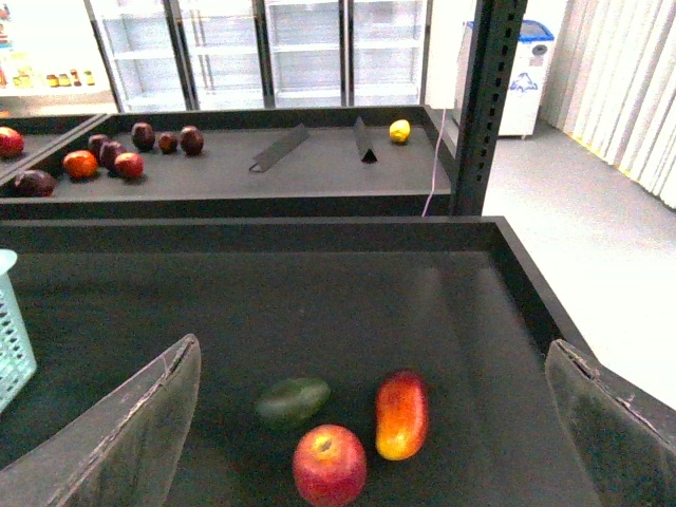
Looking at the image, is the apple situated on the gripper's left or right?
left
Would the jaws have to travel up or down in the wrist-cam image to be aimed directly at the apple?
down
how far forward along the gripper's axis is the apple relative to the finger tips
[centimetres] Roughly is fine.
19
